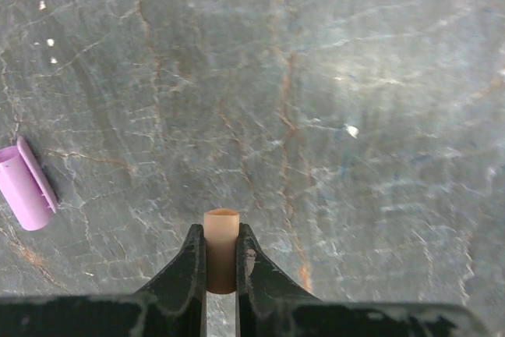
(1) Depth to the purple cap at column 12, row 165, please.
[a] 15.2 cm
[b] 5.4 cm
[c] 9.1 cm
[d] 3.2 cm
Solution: a
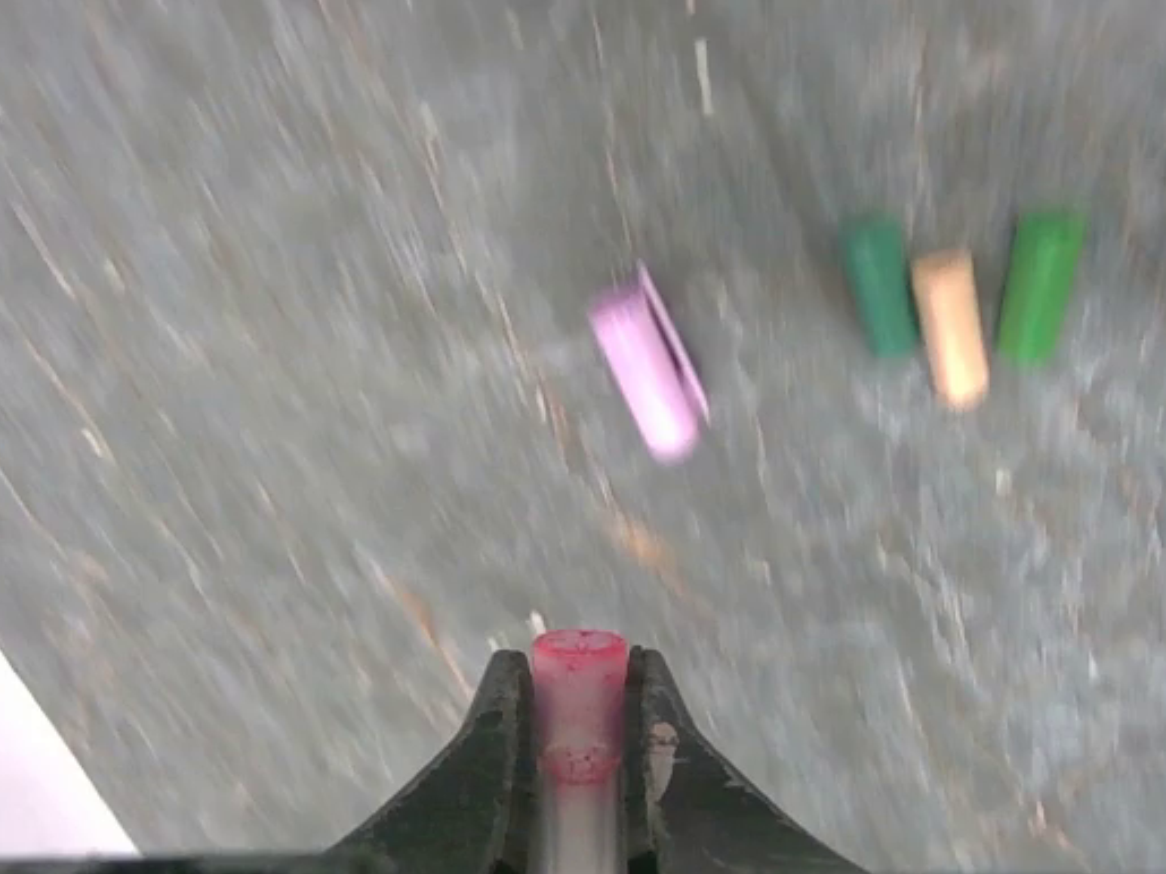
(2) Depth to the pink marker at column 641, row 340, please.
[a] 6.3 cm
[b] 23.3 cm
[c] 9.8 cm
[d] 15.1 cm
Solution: b
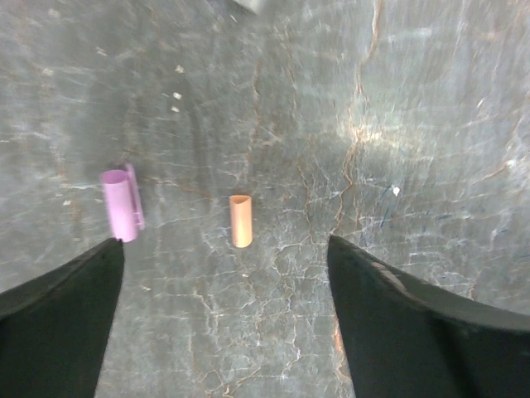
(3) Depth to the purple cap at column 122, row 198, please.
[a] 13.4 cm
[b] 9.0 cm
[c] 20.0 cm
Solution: c
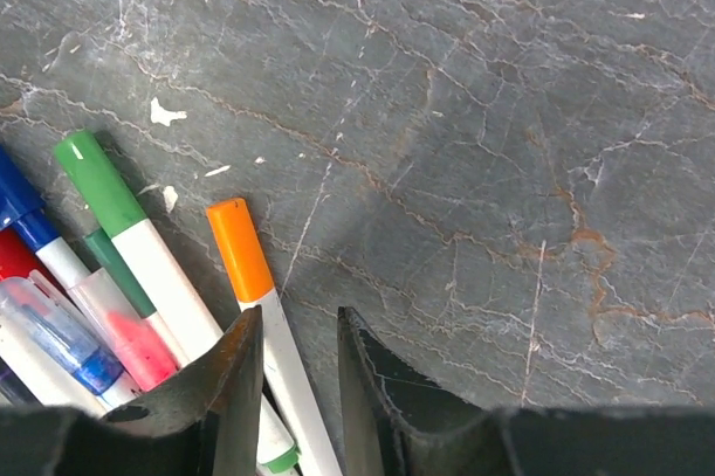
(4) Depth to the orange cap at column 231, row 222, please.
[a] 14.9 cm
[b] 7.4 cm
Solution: a
